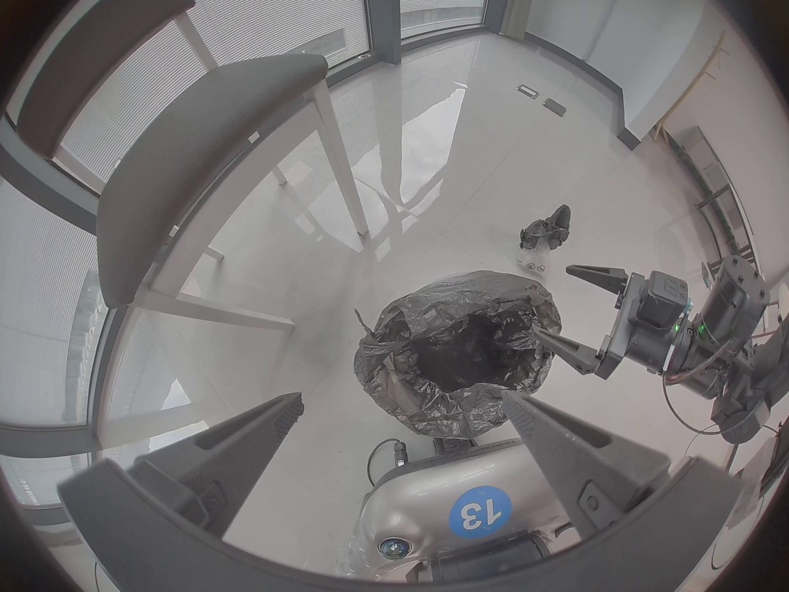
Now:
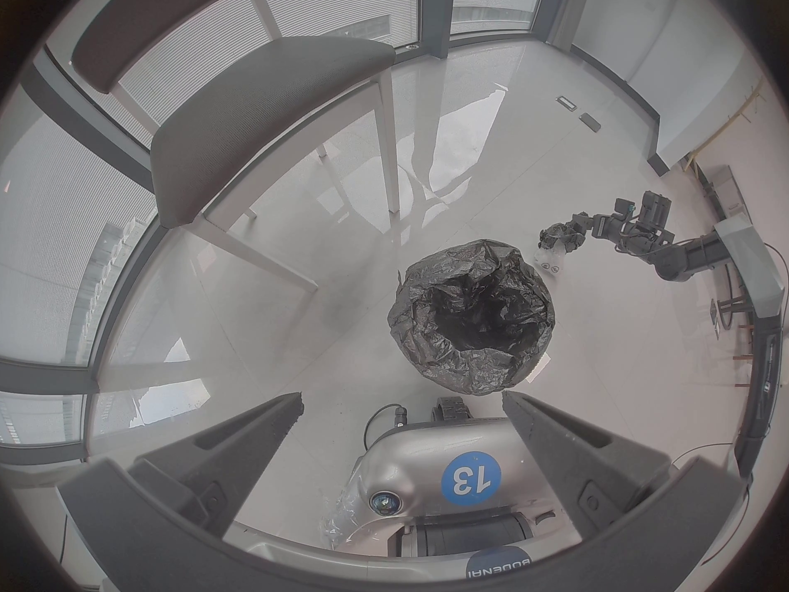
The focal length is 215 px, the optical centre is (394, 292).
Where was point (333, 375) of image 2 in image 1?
[326, 415]
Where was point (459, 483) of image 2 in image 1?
[467, 519]
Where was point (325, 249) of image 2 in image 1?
[297, 284]
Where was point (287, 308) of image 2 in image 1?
[267, 351]
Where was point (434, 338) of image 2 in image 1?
[418, 384]
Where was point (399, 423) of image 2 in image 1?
[399, 460]
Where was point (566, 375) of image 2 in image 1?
[568, 375]
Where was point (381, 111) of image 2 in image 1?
[325, 131]
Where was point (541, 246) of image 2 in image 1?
[523, 246]
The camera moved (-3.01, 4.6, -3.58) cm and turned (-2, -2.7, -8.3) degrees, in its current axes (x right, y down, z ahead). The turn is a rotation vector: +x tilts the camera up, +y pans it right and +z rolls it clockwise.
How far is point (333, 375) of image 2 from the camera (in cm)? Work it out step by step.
Match in image 1: (326, 415)
Lens distortion: too large to triangulate
Depth by eye ≈ 54.5 cm
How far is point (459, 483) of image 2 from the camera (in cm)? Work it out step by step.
Match in image 1: (467, 519)
Lens distortion: too large to triangulate
Depth by eye ≈ 25.6 cm
